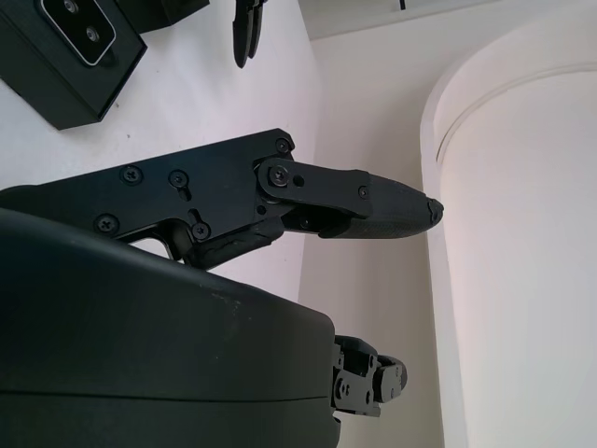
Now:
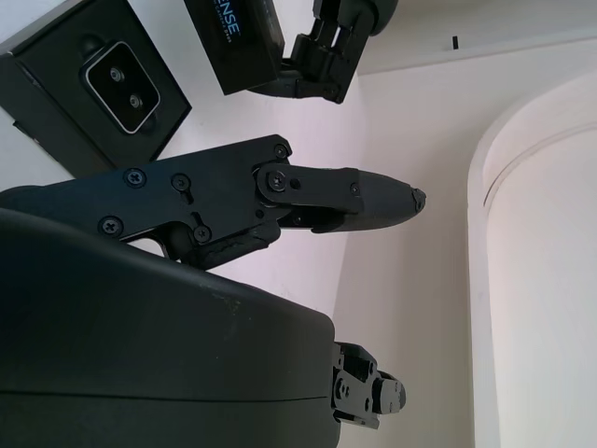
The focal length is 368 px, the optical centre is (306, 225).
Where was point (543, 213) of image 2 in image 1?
[489, 161]
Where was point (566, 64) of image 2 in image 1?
[505, 21]
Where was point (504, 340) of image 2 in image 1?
[459, 279]
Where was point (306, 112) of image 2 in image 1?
[260, 68]
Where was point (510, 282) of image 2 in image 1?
[463, 226]
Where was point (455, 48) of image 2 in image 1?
[402, 8]
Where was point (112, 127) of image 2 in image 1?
[72, 57]
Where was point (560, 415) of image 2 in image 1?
[509, 337]
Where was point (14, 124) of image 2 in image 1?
out of view
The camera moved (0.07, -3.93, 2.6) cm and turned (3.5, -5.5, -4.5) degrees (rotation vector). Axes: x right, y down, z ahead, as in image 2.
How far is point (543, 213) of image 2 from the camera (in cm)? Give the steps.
In image 1: (489, 161)
Lens distortion: small
Without the rotation = (489, 161) rotated by (-3.5, 5.5, 4.5) degrees = (538, 198)
Parallax in y = 198 - 213 = -15 px
Pixels from centre = 198 - 225 = -27 px
Depth = (focal length * move down - pixels from centre * move ahead) / parallax = (368 * (-3.93) - (-27) * 2.6) / (-15) = (-1446.24 - (-70.2)) / (-15) = -1376.04 / (-15) = 91.7 cm
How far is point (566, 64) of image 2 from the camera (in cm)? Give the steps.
In image 1: (505, 21)
Lens distortion: small
Without the rotation = (505, 21) rotated by (-3.5, 5.5, 4.5) degrees = (561, 56)
Parallax in y = 56 - 64 = -8 px, too small to triangulate
Estimated depth ≈ 112.1 cm
